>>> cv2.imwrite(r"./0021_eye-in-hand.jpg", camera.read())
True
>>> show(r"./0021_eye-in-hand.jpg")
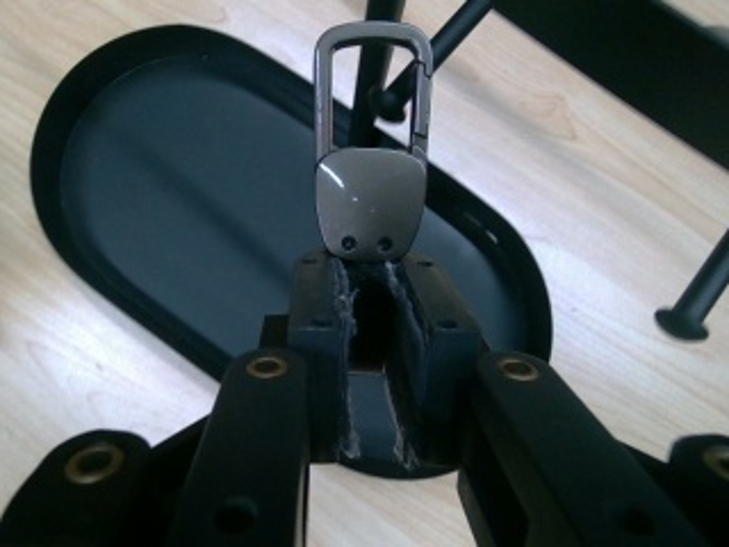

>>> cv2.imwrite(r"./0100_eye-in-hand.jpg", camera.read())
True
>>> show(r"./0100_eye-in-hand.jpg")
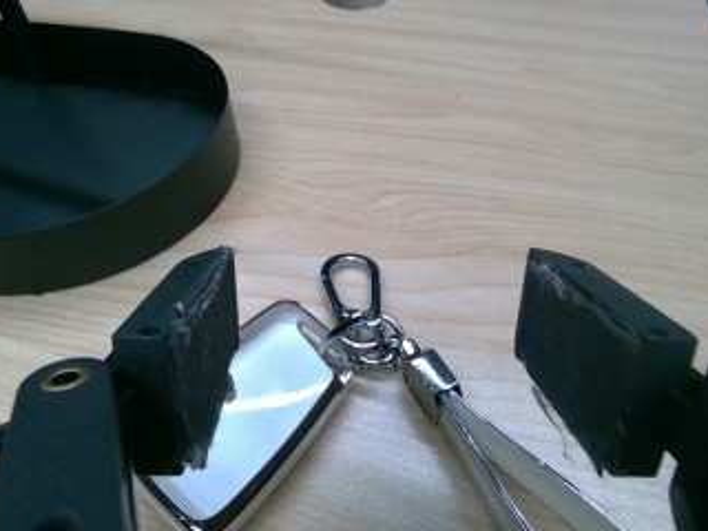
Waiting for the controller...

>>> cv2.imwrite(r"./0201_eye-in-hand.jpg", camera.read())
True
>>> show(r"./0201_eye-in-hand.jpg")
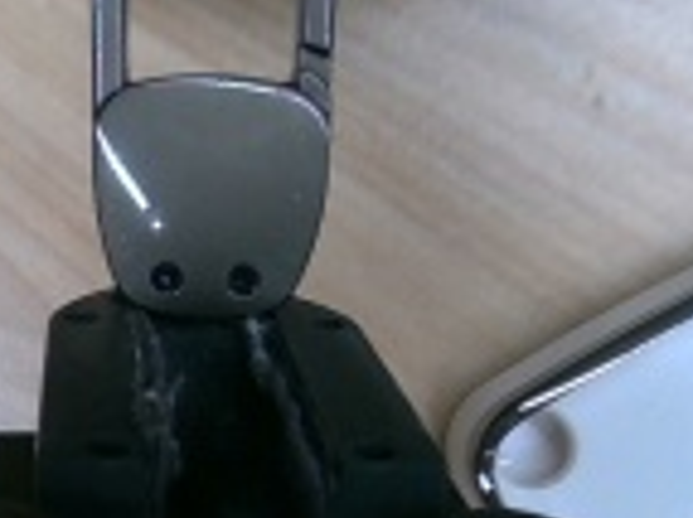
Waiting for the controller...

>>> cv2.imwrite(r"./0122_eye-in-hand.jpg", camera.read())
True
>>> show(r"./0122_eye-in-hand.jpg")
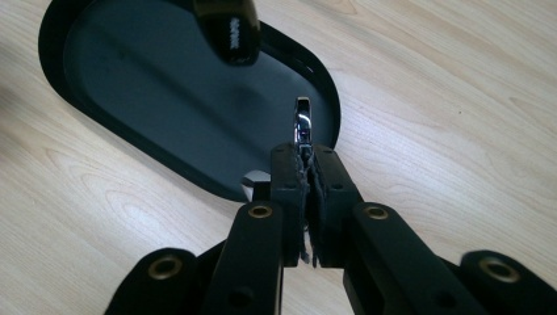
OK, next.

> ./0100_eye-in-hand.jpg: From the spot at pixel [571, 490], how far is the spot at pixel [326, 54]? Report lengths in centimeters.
From the spot at pixel [571, 490] to the spot at pixel [326, 54] it is 27.2cm.
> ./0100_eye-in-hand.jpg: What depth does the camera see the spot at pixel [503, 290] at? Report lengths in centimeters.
From the lens, the spot at pixel [503, 290] is about 17.5cm away.
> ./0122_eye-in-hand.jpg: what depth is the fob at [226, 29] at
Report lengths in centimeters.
From the lens, the fob at [226, 29] is about 18.9cm away.
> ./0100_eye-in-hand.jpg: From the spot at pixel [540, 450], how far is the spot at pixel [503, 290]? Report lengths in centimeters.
Between the spot at pixel [540, 450] and the spot at pixel [503, 290], the distance is 5.8cm.
